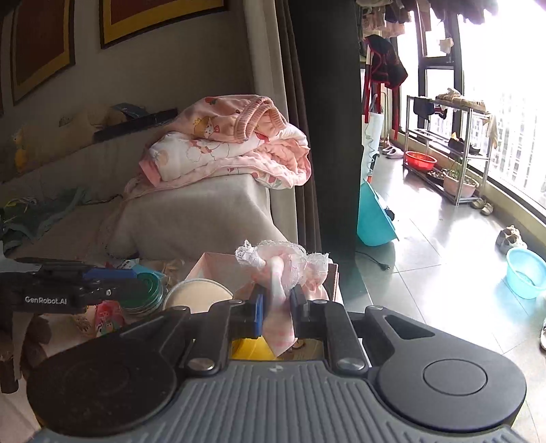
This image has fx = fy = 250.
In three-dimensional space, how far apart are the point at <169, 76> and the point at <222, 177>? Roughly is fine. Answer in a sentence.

I get 95cm.

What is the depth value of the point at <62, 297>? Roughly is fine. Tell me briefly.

Looks like 18cm.

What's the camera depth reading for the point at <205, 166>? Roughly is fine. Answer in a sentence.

The point at <205, 166> sits about 43cm away.

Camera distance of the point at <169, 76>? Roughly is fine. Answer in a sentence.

It's about 100cm away.

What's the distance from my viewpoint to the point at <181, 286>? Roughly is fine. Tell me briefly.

Somewhere near 28cm.

